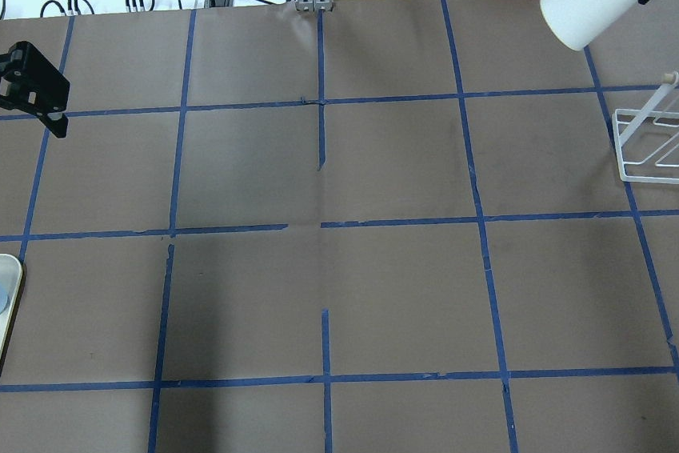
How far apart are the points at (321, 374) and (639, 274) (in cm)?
49.3
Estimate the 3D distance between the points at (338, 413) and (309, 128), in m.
0.470
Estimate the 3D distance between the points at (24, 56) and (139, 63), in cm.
64.8
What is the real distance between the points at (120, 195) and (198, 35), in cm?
35.2
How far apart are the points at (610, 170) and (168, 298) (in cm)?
72.9
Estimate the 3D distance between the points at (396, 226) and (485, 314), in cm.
18.6
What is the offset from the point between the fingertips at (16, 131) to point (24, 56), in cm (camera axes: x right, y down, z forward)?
5.7, -4.0, -9.7
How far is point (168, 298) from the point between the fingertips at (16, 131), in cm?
38.2
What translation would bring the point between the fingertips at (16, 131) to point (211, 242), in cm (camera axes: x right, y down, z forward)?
12.0, 10.9, 35.6
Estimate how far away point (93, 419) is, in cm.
77.7
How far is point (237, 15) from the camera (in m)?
1.084
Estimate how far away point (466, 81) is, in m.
0.985
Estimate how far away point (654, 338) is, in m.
0.786
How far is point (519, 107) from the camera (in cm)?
95.2
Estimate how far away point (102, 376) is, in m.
0.804
